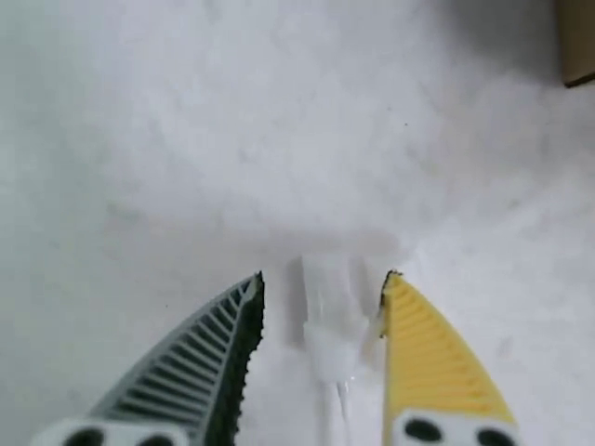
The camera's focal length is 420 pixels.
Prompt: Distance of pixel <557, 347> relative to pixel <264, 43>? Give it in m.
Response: 0.140 meters

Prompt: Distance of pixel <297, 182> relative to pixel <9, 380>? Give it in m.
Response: 0.138 meters

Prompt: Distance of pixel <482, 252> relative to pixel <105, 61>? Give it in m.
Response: 0.148 meters

